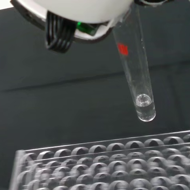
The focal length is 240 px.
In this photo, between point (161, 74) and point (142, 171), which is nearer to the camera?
point (142, 171)

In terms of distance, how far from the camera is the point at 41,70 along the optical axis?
1.772ft

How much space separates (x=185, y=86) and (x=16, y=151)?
324 millimetres

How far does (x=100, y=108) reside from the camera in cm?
45.0

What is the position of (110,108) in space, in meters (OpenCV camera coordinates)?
(0.028, 0.025, 0.446)

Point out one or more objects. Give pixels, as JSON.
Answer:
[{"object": "tube", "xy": [137, 75]}]

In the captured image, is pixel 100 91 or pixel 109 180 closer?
pixel 109 180

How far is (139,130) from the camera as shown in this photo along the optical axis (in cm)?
40.8

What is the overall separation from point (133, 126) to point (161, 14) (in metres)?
0.313

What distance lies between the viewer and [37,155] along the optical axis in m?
0.349

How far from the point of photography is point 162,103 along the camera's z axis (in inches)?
17.10

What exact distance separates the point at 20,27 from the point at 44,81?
237 millimetres

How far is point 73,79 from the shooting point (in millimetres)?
506

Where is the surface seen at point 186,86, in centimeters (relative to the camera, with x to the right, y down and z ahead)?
(16.5, -1.6, 44.9)

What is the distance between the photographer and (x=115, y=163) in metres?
0.372

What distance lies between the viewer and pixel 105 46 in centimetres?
55.3

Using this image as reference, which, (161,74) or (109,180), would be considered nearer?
(109,180)

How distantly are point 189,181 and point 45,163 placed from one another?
0.685 ft
